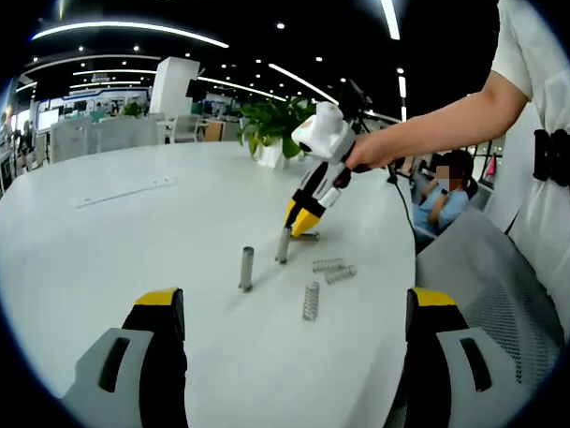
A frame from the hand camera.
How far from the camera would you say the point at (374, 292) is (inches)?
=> 9.8 in
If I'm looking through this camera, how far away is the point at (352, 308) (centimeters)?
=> 21.9 cm
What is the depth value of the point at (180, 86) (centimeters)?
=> 430.8 cm
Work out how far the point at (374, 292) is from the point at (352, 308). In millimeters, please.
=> 54 mm
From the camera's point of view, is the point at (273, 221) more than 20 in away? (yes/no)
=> No
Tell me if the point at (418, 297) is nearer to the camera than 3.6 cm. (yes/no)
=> No
